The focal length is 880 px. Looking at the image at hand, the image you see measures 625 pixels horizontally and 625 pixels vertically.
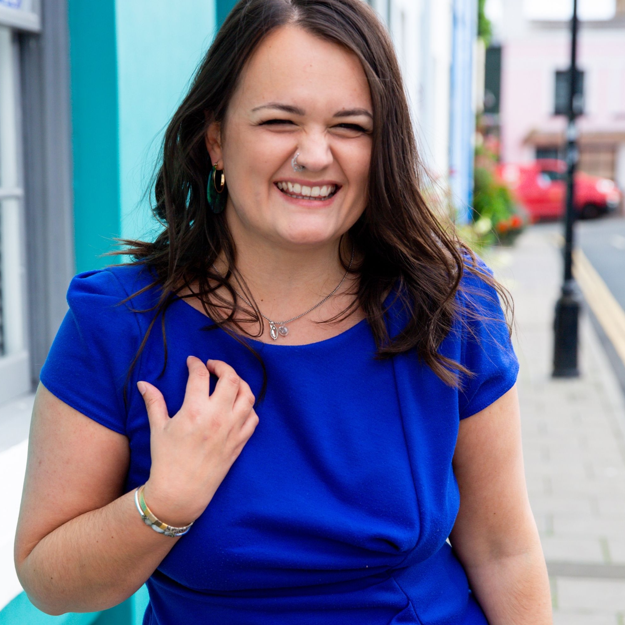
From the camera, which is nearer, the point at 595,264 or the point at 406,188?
the point at 406,188

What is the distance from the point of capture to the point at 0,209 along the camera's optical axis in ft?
8.41

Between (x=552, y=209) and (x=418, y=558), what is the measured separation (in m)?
26.8

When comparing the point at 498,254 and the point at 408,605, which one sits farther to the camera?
the point at 498,254

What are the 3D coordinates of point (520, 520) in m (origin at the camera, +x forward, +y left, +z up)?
(1.69, -0.40, -0.40)

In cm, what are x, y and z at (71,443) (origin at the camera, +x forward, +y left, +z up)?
(142, 39, -21)

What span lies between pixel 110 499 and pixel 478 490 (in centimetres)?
69

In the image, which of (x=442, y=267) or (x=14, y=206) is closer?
(x=442, y=267)

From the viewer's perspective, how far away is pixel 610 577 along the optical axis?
163 inches

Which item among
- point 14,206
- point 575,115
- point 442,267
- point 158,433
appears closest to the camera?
point 158,433

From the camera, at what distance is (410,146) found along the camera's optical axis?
63.6 inches

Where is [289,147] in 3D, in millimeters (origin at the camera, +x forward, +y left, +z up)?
(1493, 39, 282)

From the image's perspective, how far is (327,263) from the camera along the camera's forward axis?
174 centimetres

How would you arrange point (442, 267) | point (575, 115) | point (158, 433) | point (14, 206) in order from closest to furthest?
point (158, 433)
point (442, 267)
point (14, 206)
point (575, 115)

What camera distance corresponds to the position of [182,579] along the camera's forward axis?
4.88 feet

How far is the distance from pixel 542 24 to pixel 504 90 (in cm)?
320

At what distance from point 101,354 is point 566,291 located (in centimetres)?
686

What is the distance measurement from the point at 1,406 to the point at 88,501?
48.5 inches

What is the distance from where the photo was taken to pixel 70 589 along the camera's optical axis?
4.74ft

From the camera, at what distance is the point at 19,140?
2.56 metres

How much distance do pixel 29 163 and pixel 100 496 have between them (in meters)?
1.44

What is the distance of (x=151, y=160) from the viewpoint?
8.72 feet

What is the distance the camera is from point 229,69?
1530 mm
